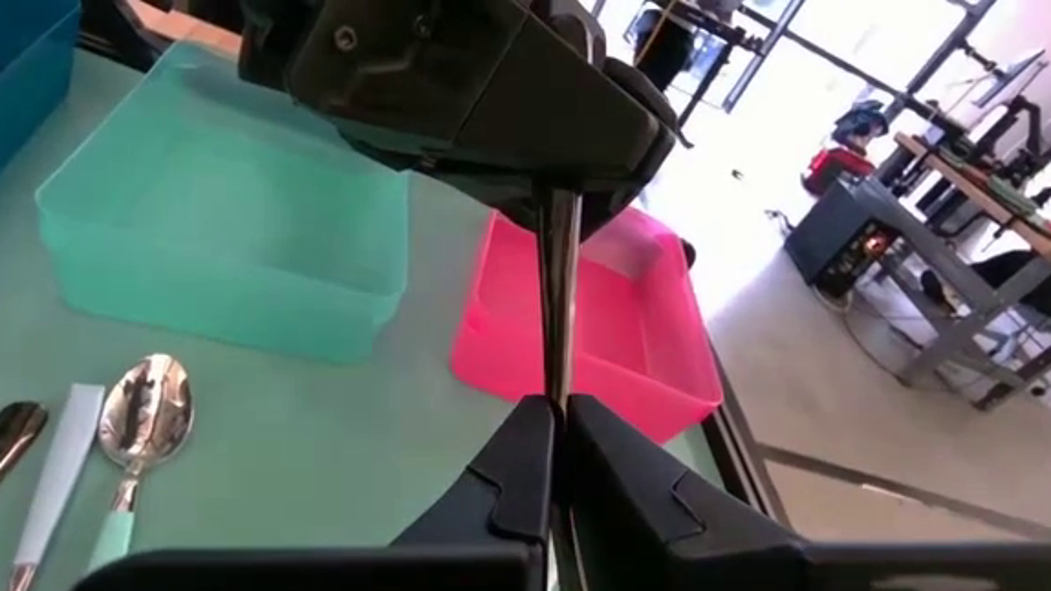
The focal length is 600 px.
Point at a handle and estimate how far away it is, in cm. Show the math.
Pixel: (72, 441)
Opposite edges: (31, 564), (90, 385)
Size in the image = sqrt((90 - 31)^2 + (564 - 385)^2) = 188 px
Physical size ≈ 8.6 cm
Depth = focal length * physical size / size in the image = 600 * 8.6 / 188 = 27.4 cm
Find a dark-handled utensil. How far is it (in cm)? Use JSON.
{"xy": [19, 421], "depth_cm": 27.1}
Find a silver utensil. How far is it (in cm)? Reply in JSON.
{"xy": [145, 421], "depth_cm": 28.2}
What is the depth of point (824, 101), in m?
4.23
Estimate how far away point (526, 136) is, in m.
0.11
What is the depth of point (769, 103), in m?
4.42
